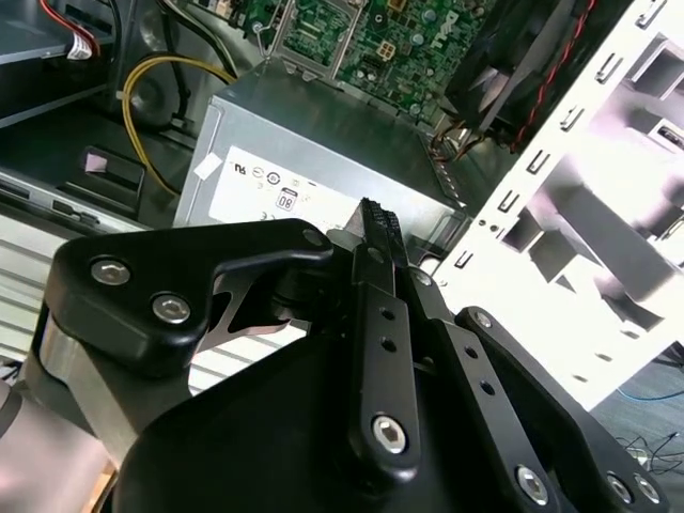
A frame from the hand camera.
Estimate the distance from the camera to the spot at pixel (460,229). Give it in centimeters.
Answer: 22.3 cm
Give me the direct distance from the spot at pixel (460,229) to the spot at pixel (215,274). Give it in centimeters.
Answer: 16.3 cm
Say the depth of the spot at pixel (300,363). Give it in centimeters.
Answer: 8.0 cm
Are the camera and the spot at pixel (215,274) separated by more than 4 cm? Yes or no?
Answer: yes
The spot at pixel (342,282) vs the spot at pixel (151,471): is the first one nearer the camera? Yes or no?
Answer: no
